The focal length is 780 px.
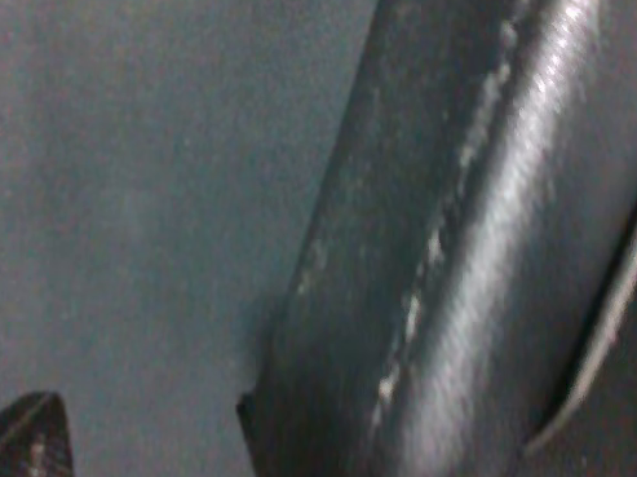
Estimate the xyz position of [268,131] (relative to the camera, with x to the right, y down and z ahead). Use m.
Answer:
(-0.011, -0.023, 0.165)

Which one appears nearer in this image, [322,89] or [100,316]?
[322,89]

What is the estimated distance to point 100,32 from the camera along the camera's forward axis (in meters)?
0.162

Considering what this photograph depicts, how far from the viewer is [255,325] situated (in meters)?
0.178

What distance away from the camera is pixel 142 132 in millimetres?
167

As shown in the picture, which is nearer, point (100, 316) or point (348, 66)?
point (348, 66)

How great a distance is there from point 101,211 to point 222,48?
0.045m

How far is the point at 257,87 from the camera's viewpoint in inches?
6.39

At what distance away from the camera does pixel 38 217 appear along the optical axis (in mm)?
175

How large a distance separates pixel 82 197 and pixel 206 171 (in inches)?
1.11

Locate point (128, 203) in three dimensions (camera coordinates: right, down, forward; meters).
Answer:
(-0.041, -0.008, 0.172)

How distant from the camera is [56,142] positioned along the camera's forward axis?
170 millimetres

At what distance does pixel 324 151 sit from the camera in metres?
0.165

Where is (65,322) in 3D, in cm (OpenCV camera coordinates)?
(-5.8, 1.9, 18.3)

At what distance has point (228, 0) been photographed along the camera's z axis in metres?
0.158

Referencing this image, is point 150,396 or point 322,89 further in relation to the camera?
point 150,396

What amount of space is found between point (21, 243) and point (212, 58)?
6.0 centimetres

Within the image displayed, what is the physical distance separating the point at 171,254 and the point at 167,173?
0.71 inches

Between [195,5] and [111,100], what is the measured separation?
27 millimetres

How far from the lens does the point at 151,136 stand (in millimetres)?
167

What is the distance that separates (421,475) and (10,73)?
0.118 meters
